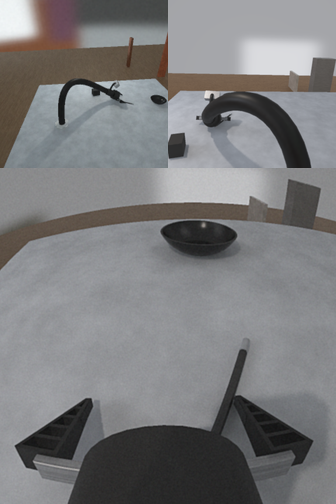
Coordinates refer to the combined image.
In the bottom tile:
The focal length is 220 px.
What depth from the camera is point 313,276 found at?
27.1 cm

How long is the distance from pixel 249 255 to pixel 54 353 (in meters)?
0.302

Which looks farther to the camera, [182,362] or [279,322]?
[279,322]

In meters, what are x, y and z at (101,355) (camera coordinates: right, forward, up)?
(-0.057, 0.182, -0.017)

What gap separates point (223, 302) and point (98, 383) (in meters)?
0.151

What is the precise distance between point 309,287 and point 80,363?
293 millimetres

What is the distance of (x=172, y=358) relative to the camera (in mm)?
179

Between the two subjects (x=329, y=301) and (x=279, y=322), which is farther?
(x=329, y=301)

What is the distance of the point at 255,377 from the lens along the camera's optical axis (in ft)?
0.534

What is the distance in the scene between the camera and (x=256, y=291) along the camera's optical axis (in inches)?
9.52

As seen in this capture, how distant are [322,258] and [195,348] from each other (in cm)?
33.9

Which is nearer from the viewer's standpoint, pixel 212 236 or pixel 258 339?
pixel 258 339

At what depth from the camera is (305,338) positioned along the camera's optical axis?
0.620 ft

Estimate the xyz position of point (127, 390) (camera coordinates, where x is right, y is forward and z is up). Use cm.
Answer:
(-3.0, 15.9, -4.1)

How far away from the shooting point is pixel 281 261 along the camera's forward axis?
11.79 inches

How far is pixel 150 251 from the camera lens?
0.320 metres

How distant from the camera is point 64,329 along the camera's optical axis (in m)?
0.207

